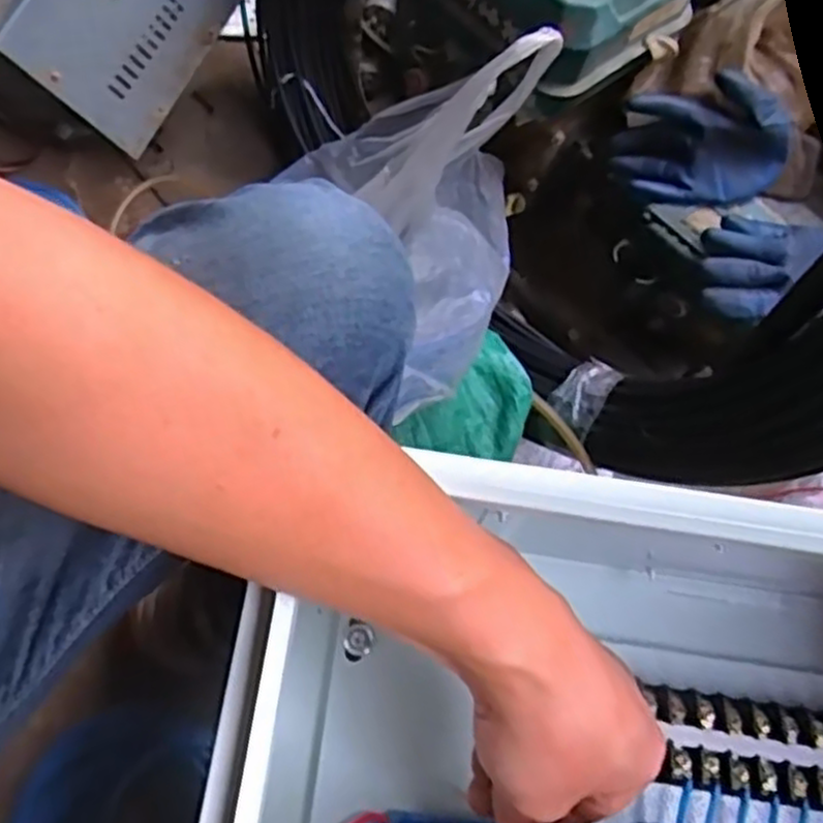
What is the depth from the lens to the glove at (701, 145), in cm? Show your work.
Edge pixels: (614, 138), (791, 138)
True span across the line of sight: about 17.0 cm
Apparent span = 791 - 614 = 177 px
Focal length: about 770 px
Depth = focal length * true span / apparent span = 770 * 17.0 / 177 = 74.0 cm
